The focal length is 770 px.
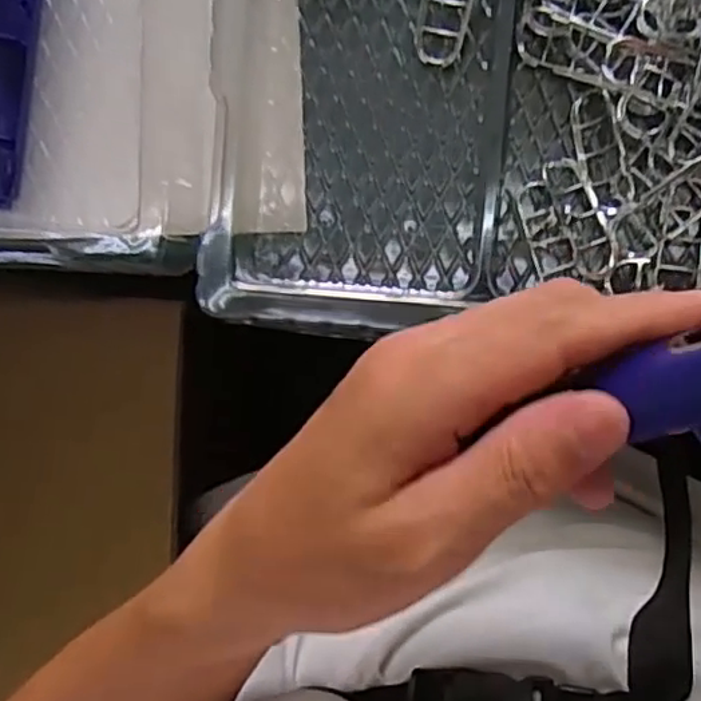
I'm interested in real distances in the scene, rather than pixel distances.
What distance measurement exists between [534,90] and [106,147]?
0.19 meters

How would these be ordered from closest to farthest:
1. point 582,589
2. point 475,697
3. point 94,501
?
point 475,697 → point 582,589 → point 94,501

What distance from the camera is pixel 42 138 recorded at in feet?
1.19

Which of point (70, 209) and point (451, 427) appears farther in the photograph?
point (70, 209)

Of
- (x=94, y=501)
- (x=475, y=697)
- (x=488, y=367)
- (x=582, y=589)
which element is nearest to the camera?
(x=488, y=367)

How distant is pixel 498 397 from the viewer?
20.0 cm

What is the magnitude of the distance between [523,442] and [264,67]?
219 millimetres

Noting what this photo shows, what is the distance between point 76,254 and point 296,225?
9.1 cm

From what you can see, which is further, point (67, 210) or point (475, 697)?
point (67, 210)

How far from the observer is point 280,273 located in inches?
13.48

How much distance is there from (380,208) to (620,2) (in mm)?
130

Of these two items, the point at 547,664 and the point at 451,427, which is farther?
the point at 547,664

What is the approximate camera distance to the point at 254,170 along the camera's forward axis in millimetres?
338

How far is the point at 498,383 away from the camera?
7.82 inches

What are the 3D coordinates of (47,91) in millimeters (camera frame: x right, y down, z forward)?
(-132, -114, 360)

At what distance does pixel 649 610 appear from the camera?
1.023 ft

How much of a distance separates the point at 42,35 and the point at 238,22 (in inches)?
3.64

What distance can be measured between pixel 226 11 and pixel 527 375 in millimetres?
217

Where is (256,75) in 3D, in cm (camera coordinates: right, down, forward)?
(-3.9, -11.6, 33.6)

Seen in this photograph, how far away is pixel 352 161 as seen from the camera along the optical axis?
0.34 m

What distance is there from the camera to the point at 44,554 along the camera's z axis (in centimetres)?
71.1

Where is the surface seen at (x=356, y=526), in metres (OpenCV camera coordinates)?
(0.002, 0.046, 0.200)

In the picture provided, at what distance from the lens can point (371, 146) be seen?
0.34 meters
